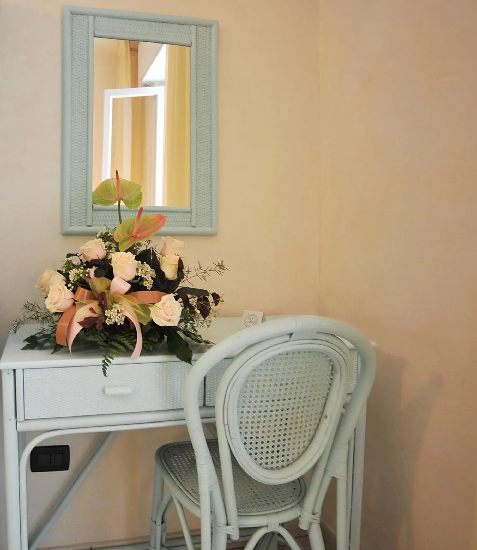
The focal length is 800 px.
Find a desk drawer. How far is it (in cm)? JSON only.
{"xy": [104, 390], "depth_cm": 192.8}
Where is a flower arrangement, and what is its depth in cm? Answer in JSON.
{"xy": [122, 288], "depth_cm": 194.2}
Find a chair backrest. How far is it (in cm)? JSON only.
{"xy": [277, 401], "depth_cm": 185.4}
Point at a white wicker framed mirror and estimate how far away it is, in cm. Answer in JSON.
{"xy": [139, 117], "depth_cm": 242.7}
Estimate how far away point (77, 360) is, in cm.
191.5
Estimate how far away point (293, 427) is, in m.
1.878
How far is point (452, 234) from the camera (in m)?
1.995
